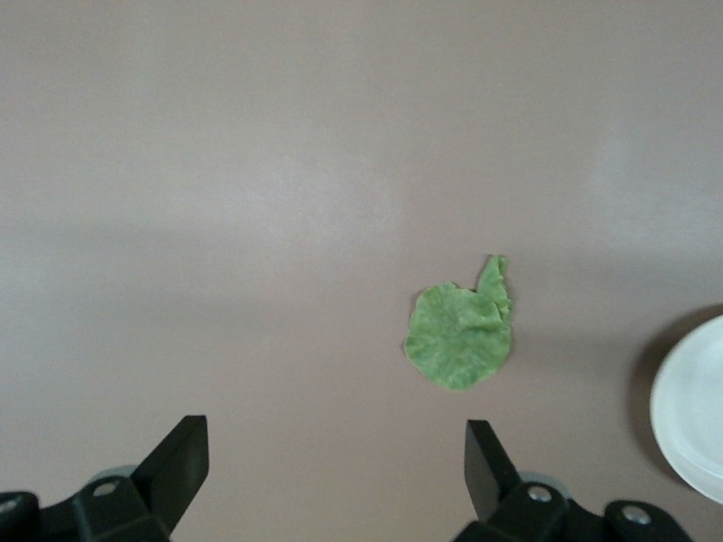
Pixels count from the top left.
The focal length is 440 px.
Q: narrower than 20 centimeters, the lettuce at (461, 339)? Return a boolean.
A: True
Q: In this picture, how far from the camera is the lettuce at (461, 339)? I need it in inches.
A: Roughly 18.3 inches
